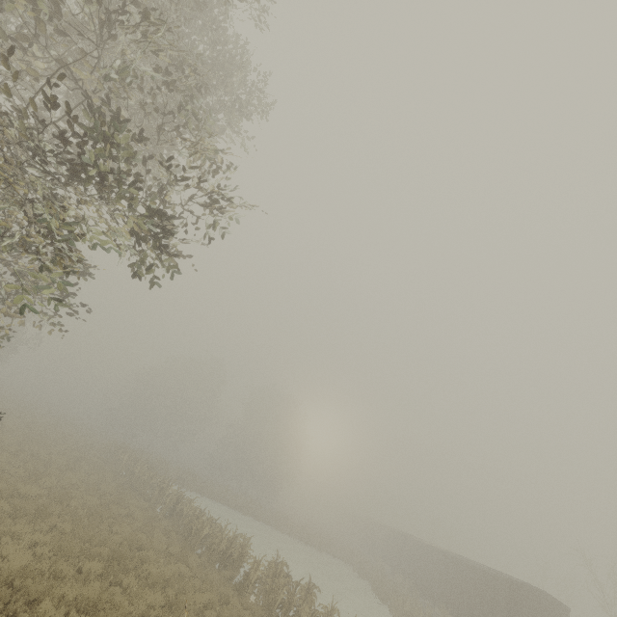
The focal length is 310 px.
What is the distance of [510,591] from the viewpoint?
701 inches

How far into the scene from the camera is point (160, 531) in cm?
1539

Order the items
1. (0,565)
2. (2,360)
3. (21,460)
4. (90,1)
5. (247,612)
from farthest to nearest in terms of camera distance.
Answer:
(2,360)
(21,460)
(247,612)
(0,565)
(90,1)

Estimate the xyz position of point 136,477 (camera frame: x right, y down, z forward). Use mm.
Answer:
(-12943, 12725, 23203)

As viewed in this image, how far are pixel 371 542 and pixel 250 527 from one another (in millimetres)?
22232

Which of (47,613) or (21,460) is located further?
(21,460)

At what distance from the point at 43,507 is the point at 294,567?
22.1m

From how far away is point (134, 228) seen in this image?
5.12m

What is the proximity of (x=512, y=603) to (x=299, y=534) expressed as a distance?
26.0 m

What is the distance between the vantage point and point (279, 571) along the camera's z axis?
14.4m

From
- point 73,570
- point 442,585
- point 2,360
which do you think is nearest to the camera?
point 73,570

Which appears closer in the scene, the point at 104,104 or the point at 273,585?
the point at 104,104

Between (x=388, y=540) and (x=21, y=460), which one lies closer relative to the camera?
(x=21, y=460)

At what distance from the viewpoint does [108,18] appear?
4996mm

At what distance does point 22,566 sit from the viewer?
8.27 metres

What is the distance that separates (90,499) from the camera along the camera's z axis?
1545 cm
